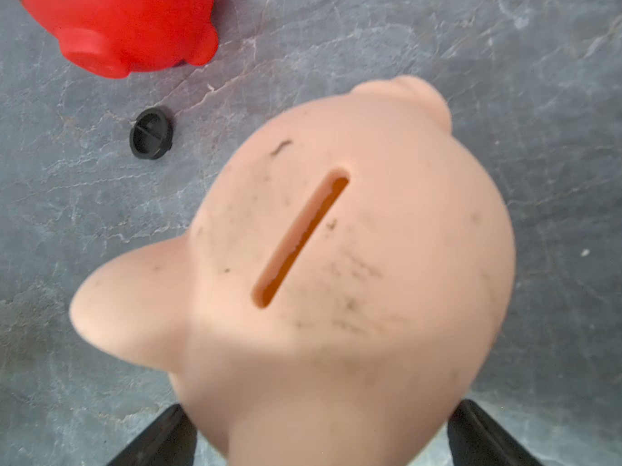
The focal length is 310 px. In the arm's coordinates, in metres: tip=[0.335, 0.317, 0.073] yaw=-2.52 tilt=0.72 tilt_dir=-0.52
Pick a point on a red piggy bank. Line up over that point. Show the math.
Red piggy bank: at (129, 21)
Going straight down, the gripper lands at: (375, 376)
Offset right in the picture ~ -0.112 m
Offset up in the picture ~ 0.166 m
Picture right, in the arm's axes = (cos(yaw), sin(yaw)) = (cos(-2.52), sin(-2.52)) = (-0.813, -0.582)
Picture up, in the arm's axes = (-sin(yaw), cos(yaw)) = (0.582, -0.813)
Move = offset right * picture right + offset up * picture up = -0.112 * (-0.813, -0.582) + 0.166 * (0.582, -0.813) = (0.188, -0.070) m
Target = tip + move = (0.335, 0.317) + (0.188, -0.070) = (0.523, 0.247) m
Length of the move = sqrt(0.188**2 + (-0.070)**2) = 0.201 m
Lined up before moving (within 0.02 m)? 0.201 >= 0.02, so no
